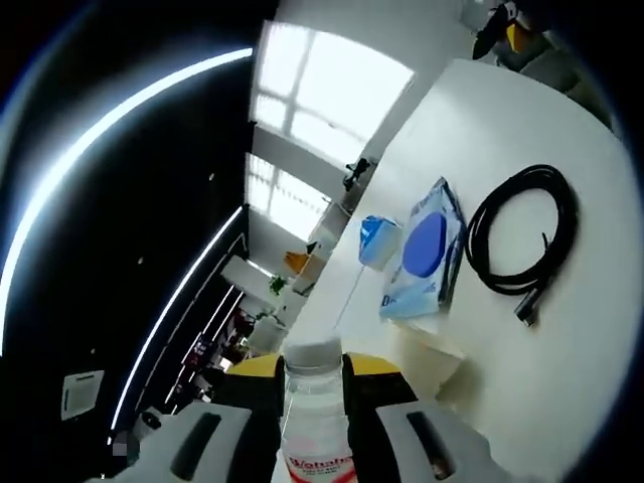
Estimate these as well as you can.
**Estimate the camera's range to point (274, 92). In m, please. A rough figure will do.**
2.2

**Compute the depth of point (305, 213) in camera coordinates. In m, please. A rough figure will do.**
4.1

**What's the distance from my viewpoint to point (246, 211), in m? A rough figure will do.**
4.8

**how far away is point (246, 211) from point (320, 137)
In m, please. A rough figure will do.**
2.9

